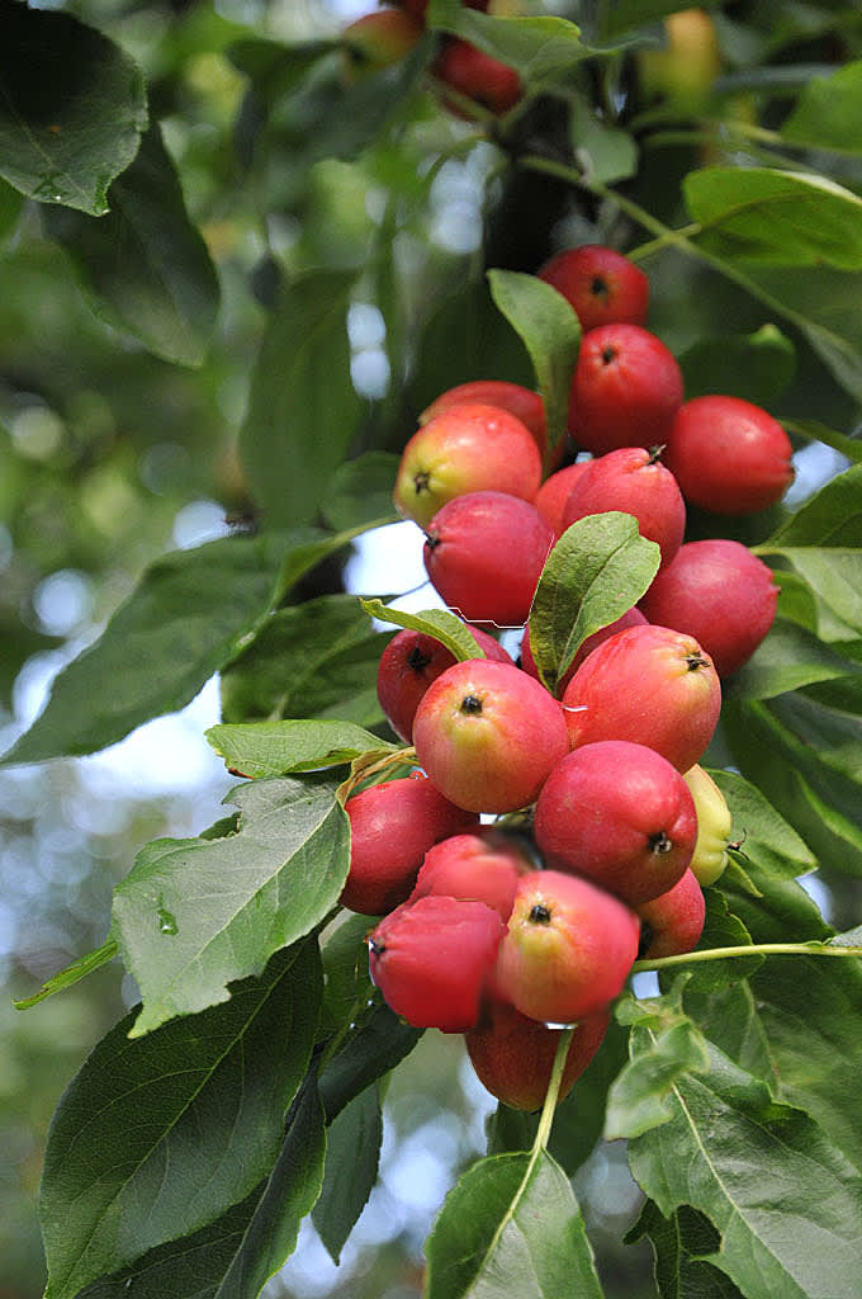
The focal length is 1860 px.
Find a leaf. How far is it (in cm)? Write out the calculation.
Location: (230, 896)
Edges: (131, 1030), (336, 799)
Apparent size = sqrt((336 - 131)^2 + (1030 - 799)^2) = 309 px
Actual size: about 6.1 cm
Depth = focal length * actual size / apparent size = 1860 * 6.1 / 309 = 36.7 cm
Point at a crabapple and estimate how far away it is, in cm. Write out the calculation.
Location: (617, 818)
Edges: (554, 768), (683, 870)
Apparent size = sqrt((683 - 554)^2 + (870 - 768)^2) = 164 px
Actual size: about 3.1 cm
Depth = focal length * actual size / apparent size = 1860 * 3.1 / 164 = 35.2 cm
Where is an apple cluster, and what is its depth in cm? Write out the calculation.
Location: (588, 759)
Edges: (491, 1090), (634, 265)
Apparent size = sqrt((634 - 491)^2 + (1090 - 265)^2) = 837 px
Actual size: about 16.9 cm
Depth = focal length * actual size / apparent size = 1860 * 16.9 / 837 = 37.6 cm
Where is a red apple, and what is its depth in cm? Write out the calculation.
Location: (488, 736)
Edges: (437, 678), (538, 793)
Apparent size = sqrt((538 - 437)^2 + (793 - 678)^2) = 153 px
Actual size: about 3.0 cm
Depth = focal length * actual size / apparent size = 1860 * 3.0 / 153 = 36.5 cm
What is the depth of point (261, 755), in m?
0.394
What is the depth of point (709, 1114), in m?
0.387
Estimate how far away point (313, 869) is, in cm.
37.5
